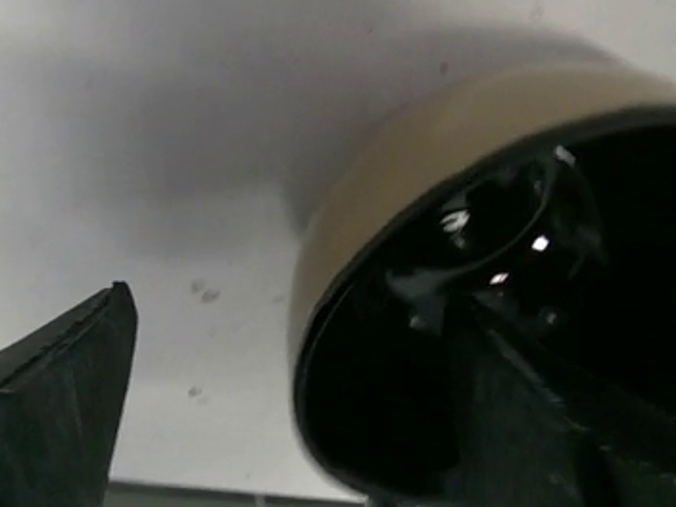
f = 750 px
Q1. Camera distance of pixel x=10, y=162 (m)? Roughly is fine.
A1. 0.16 meters

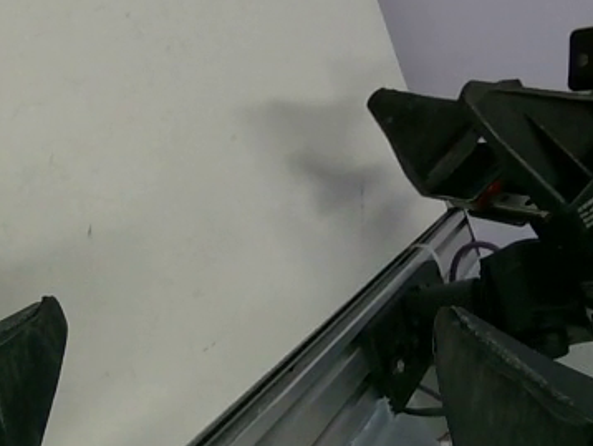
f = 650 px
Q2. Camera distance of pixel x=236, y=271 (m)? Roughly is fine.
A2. 0.37 meters

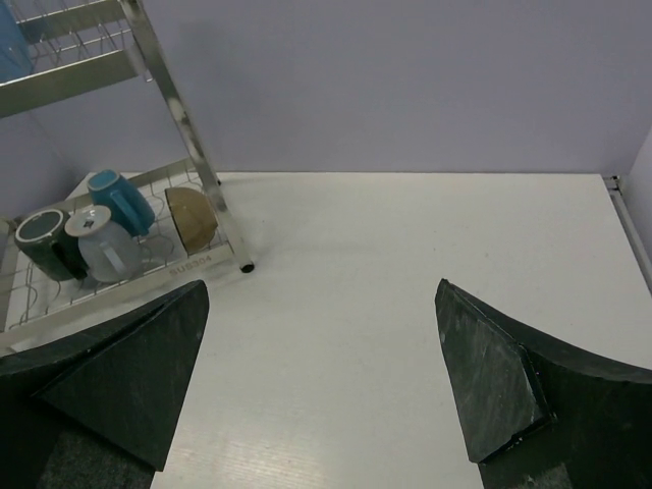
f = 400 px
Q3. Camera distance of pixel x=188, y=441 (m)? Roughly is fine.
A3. 0.50 meters

